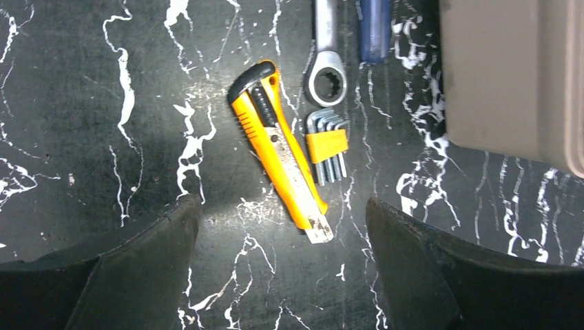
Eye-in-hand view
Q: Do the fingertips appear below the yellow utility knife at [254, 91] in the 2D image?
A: yes
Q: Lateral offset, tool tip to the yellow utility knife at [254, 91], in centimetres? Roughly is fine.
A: 2 to the left
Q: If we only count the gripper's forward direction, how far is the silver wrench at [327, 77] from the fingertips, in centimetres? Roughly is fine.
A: 12
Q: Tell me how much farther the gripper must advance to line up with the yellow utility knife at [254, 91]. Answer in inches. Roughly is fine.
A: 3
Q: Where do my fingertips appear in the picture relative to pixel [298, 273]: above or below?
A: above
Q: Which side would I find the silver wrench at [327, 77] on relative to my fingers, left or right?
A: right
